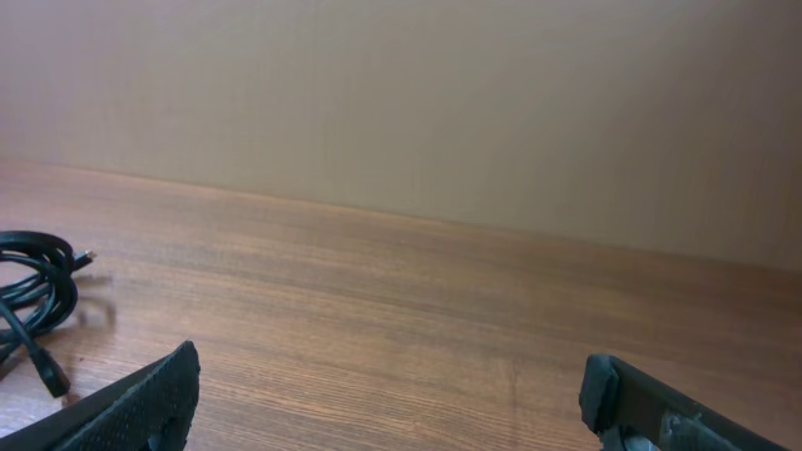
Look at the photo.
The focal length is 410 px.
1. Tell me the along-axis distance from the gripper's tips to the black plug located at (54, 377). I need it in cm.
About 13.9 cm.
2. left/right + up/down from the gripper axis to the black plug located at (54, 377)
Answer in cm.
Shift 24.2 cm left and 14.5 cm down.
